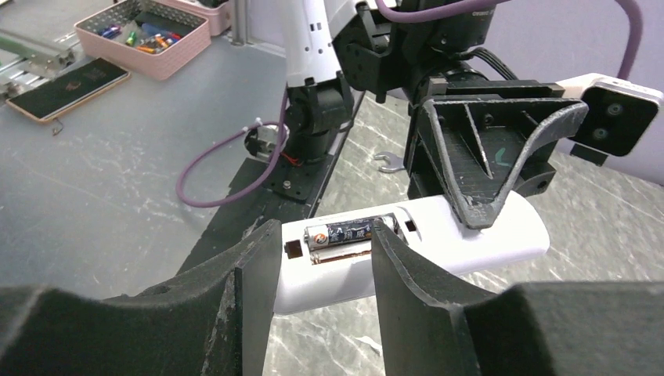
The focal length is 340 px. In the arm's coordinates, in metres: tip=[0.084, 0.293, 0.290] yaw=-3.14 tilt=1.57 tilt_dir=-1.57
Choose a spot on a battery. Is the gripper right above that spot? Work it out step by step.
Battery: at (349, 231)
Where the gripper would land: (323, 235)
Offset right in the image ≈ 0.012 m
Offset up in the image ≈ 0.004 m
Image right, in the arm's axes = (cos(yaw), sin(yaw)) = (cos(-3.14), sin(-3.14)) = (-1.000, -0.002)
Image up, in the arm's axes = (-sin(yaw), cos(yaw)) = (0.002, -1.000)
Move = offset right × image right + offset up × image up = 0.012 × (-1.000, -0.002) + 0.004 × (0.002, -1.000) = (-0.012, -0.004) m
Target = tip + move = (0.084, 0.293) + (-0.012, -0.004) = (0.072, 0.289) m
Distance to move = √((-0.012)² + (-0.004)²) = 0.013 m
Lined up (within 0.02 m)? 0.013 < 0.02, so yes
